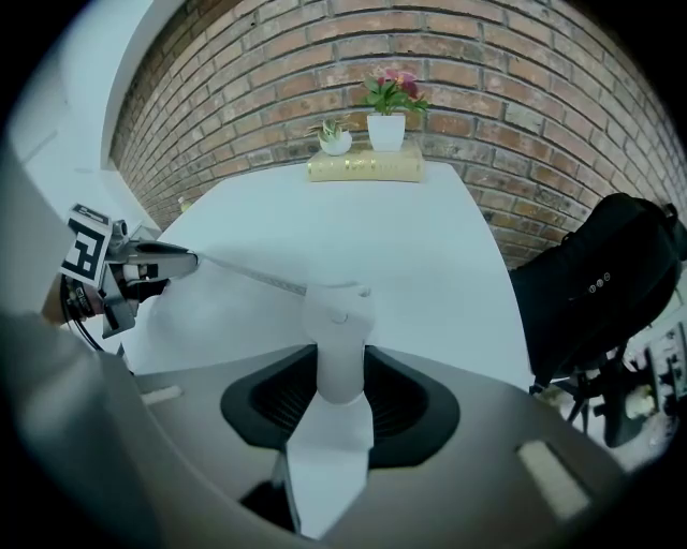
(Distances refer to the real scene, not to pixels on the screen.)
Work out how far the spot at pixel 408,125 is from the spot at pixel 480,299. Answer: 39.5 centimetres
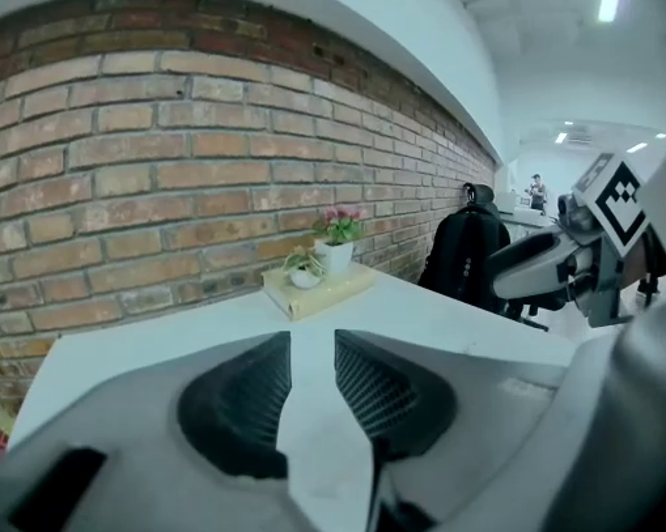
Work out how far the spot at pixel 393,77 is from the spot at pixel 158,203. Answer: 86.9 centimetres
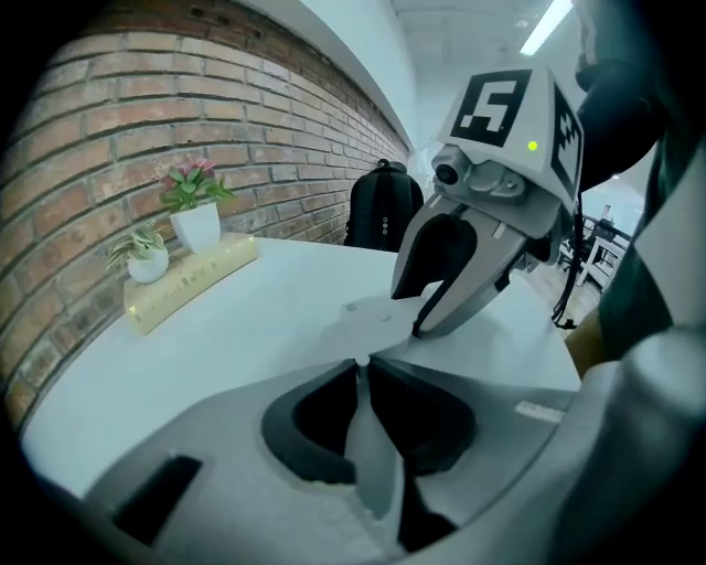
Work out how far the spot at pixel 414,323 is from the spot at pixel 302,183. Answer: 60.2 centimetres
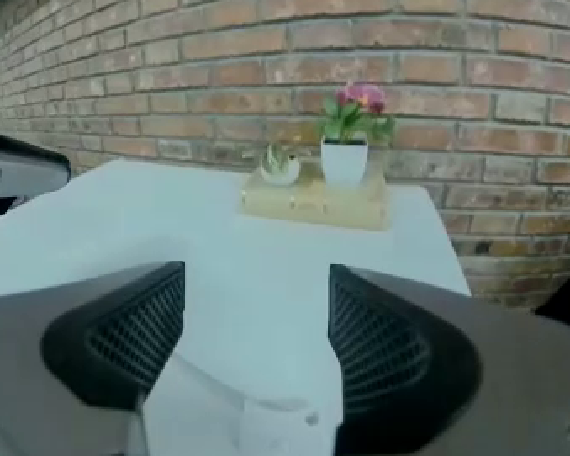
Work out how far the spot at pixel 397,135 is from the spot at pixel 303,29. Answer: 25.5 centimetres
